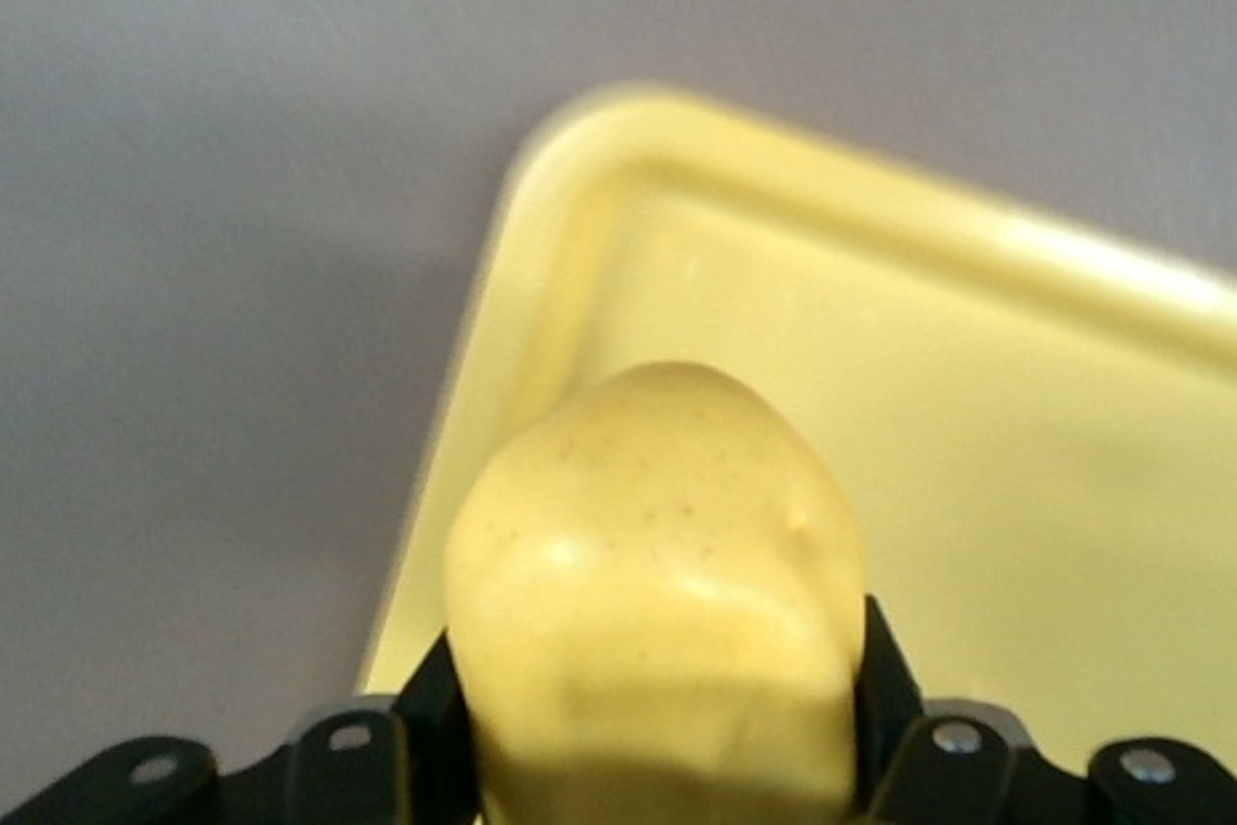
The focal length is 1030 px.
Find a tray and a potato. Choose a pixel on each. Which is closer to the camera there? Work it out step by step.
Tray: pixel (1219, 514), depth ≈ 29.3 cm
Potato: pixel (658, 576), depth ≈ 12.3 cm
Depths: 12.3 < 29.3
Closer to the camera: potato
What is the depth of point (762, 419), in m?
0.145
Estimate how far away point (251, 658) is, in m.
0.313
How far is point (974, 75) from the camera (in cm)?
27.9
